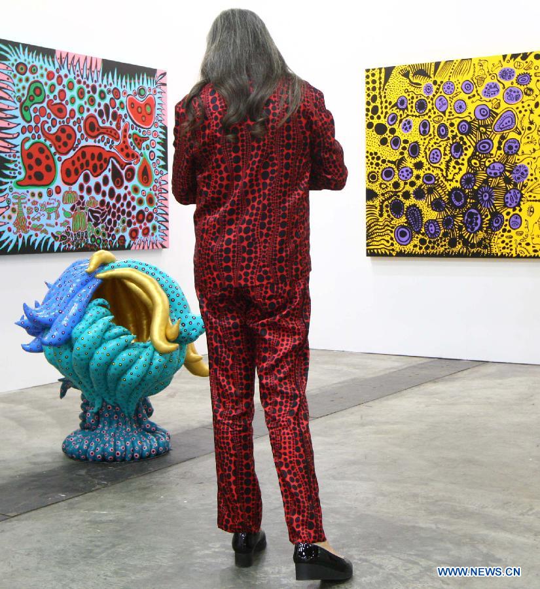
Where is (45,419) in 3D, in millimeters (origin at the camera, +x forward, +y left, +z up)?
(4719, 1204, -672)

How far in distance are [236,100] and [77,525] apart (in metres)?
1.57

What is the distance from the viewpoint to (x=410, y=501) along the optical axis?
10.6ft

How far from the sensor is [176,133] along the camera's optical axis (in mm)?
2564

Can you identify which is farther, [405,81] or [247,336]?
[405,81]

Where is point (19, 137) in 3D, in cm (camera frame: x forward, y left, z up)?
(553, 157, 99)

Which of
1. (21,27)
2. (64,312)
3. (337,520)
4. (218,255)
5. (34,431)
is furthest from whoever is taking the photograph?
(21,27)

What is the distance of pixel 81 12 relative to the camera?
6043mm

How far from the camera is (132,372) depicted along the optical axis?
12.1 feet

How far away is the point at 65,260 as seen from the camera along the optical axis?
5.92 metres

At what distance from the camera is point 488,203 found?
6.51 metres

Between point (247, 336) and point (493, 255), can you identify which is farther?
point (493, 255)

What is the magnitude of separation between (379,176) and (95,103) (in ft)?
7.55

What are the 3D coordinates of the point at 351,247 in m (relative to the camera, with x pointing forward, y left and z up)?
(7.21, -0.67, 0.39)

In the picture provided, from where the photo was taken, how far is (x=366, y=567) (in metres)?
2.60

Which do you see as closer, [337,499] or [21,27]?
[337,499]

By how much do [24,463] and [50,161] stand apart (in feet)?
8.14

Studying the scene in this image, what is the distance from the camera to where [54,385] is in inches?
227

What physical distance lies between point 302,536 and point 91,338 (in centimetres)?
155

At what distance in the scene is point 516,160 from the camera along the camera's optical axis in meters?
6.40

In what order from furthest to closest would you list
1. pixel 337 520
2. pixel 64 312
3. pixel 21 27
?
pixel 21 27 > pixel 64 312 > pixel 337 520

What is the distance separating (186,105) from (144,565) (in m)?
1.36

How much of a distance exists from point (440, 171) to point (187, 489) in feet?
13.2
